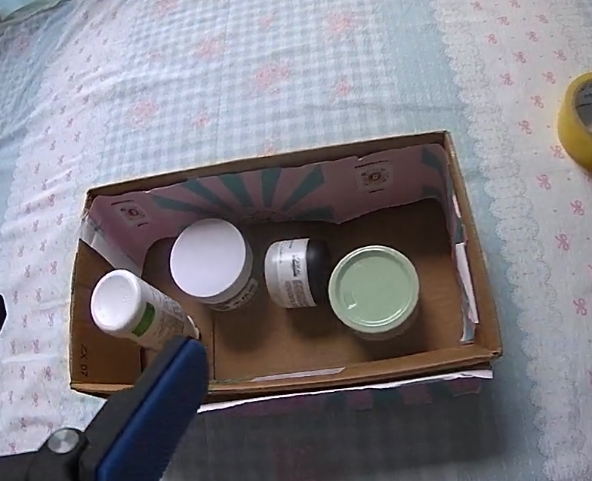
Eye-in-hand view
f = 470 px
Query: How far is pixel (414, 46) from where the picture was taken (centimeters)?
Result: 47.6 cm.
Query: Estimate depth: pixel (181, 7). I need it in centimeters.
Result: About 62.2 cm.
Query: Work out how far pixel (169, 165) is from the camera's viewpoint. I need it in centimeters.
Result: About 50.7 cm from the camera.
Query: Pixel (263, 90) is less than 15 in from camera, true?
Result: No.
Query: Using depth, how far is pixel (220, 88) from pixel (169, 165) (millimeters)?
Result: My estimate is 110 mm.
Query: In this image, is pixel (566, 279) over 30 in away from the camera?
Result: No.
